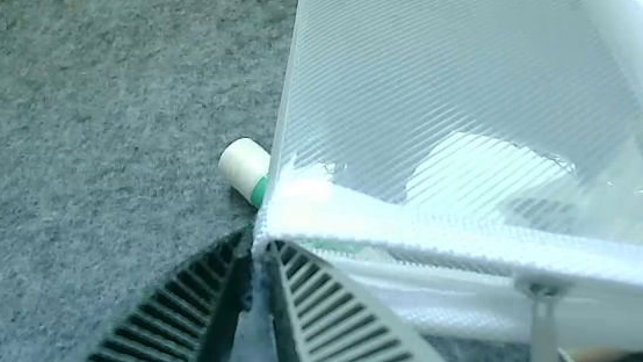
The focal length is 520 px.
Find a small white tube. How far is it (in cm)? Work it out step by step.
Location: (243, 164)
Edge pixels: (233, 187), (266, 151)
Size in the image = sqrt((266 - 233)**2 + (187 - 151)**2) = 49 px
True size ~ 1.9 cm
Depth = focal length * true size / size in the image = 520 * 1.9 / 49 = 20.2 cm
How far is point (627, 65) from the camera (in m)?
0.20
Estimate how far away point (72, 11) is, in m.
0.31
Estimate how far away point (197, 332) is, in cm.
9.6
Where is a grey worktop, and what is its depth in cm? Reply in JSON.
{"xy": [51, 113], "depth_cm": 27.1}
